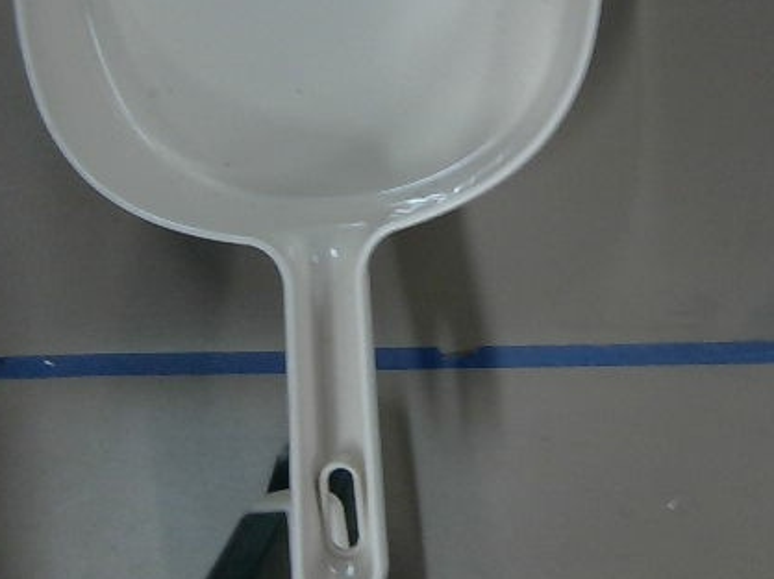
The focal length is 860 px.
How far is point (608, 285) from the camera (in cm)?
41.4
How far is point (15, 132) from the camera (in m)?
0.401
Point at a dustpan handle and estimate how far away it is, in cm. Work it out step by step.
Pixel: (339, 517)
Endpoints: (289, 424), (376, 418)
Apparent size = √((376 − 289)² + (424 − 418)²) = 87 px
Actual size ≈ 3.1 cm
Distance = focal length × actual size ÷ apparent size = 860 × 3.1 ÷ 87 = 30.6 cm
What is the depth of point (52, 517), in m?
0.414
